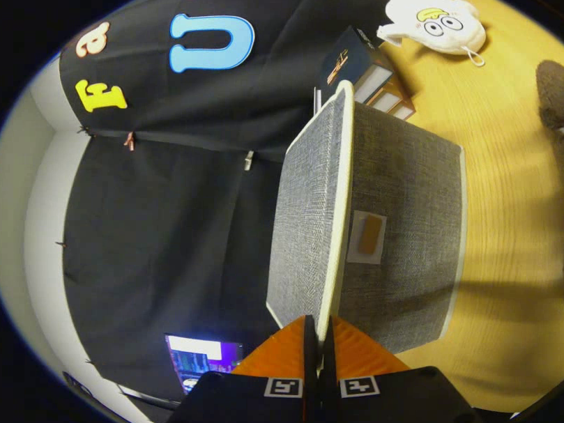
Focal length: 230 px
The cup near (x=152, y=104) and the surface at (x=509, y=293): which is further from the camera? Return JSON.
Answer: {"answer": null}
Need depth of the lit screen from the camera. Use m. Return JSON.
Answer: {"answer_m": 0.711}
Point to a wooden table, then give the depth in m. Return JSON.
Answer: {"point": [496, 173], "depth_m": 0.166}
Depth estimate for the grey fabric storage box near (x=412, y=242), please. Use m. Return JSON.
Answer: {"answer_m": 0.169}
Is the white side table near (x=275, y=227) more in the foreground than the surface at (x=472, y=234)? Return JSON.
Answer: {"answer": null}
